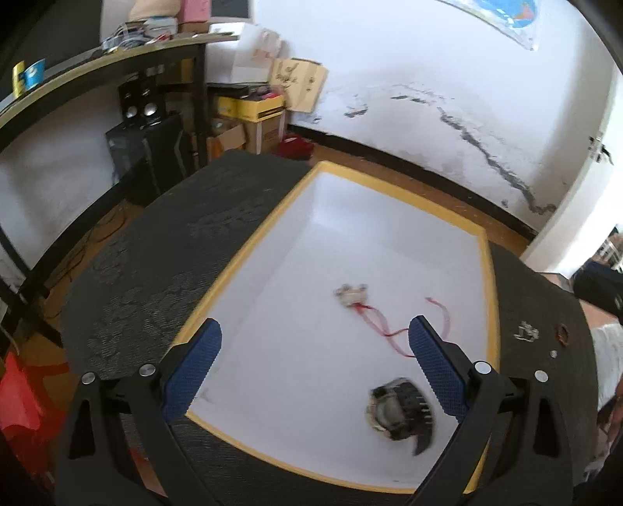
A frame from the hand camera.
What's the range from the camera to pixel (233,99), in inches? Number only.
40.0
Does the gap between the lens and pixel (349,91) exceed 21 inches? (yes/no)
yes
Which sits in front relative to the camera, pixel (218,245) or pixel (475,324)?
pixel (475,324)
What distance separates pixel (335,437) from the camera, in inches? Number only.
7.3
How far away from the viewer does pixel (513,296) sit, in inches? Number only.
13.4
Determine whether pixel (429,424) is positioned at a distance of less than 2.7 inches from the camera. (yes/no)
no
